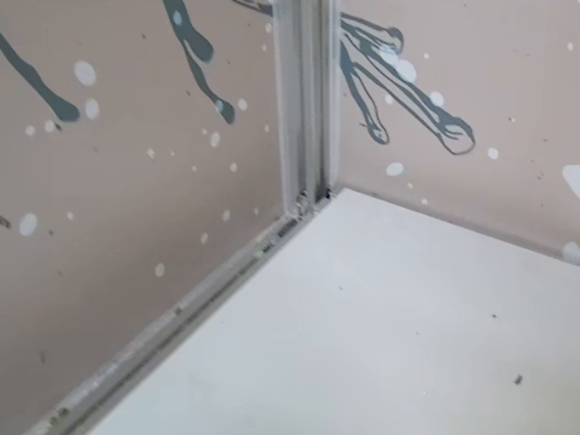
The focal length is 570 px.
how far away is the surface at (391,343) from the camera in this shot Around 39 centimetres.
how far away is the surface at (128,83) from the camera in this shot Around 41 centimetres.
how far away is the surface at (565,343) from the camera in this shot Around 38 centimetres.
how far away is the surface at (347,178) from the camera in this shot Around 60 centimetres.
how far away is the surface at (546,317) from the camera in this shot Around 40 centimetres.
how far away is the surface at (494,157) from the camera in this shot Around 49 centimetres.
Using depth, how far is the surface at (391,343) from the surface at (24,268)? Around 23 centimetres.
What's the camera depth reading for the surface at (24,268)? Around 39 centimetres.
